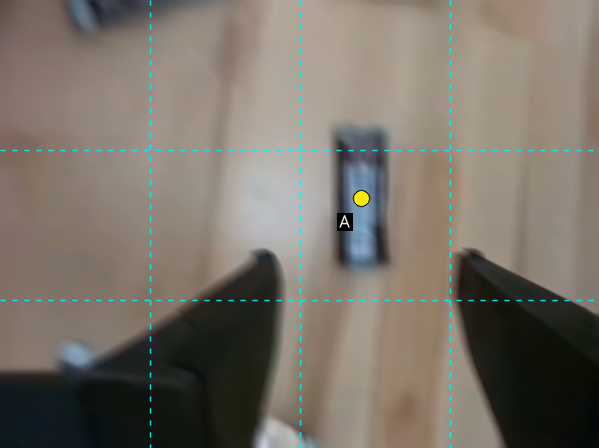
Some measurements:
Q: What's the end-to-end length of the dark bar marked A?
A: 7.9 cm
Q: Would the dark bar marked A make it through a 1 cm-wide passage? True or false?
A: false
